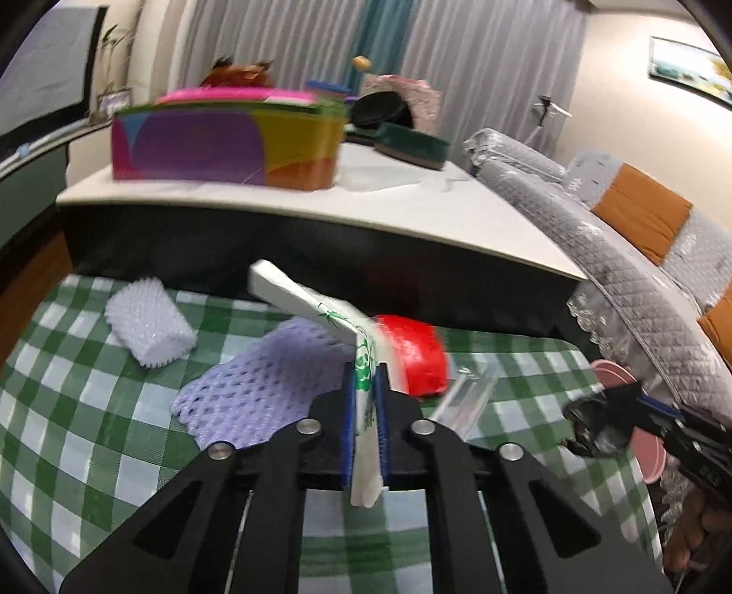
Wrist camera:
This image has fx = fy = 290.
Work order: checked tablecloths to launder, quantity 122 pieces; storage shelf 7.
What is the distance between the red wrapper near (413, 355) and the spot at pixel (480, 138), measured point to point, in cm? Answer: 169.8
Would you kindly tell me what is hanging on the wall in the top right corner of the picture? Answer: It is a framed picture in a dark frame.
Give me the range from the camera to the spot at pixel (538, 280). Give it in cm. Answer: 25.5
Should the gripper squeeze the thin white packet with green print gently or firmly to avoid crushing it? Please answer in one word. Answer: Gently
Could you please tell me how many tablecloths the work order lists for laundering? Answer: 122 pieces
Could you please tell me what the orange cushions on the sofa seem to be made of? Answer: Some kind of fabric
